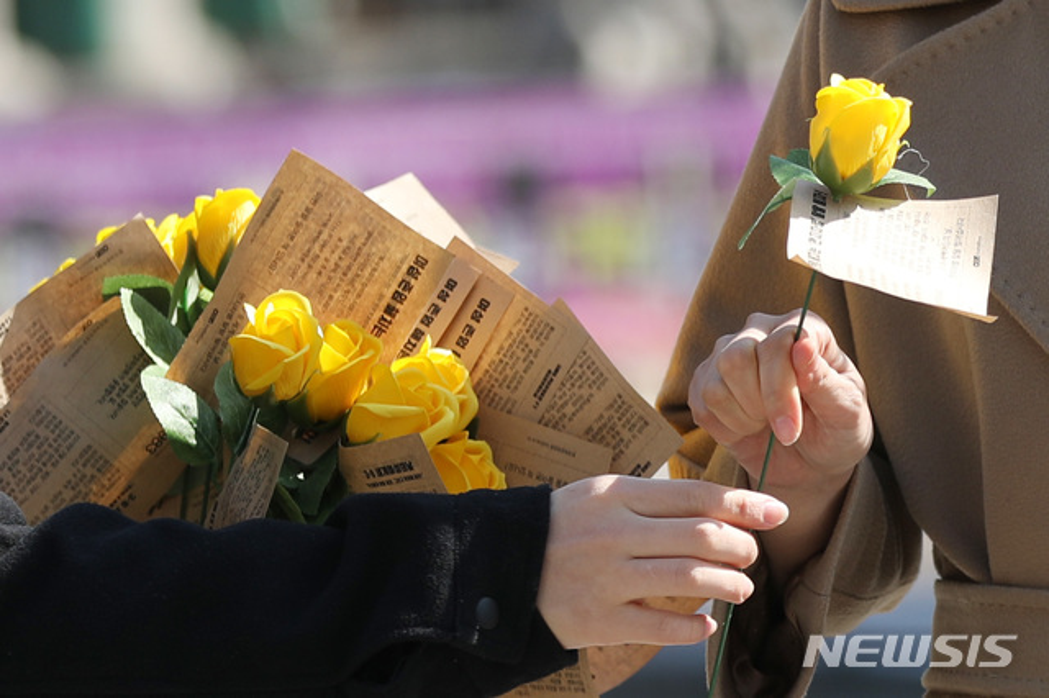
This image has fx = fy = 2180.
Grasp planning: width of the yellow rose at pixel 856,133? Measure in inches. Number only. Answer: 2.2
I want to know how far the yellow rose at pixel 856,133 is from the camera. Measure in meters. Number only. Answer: 1.019
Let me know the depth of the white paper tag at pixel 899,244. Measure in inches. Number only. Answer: 40.5
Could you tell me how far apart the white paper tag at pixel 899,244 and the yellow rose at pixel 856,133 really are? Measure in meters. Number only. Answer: 0.057
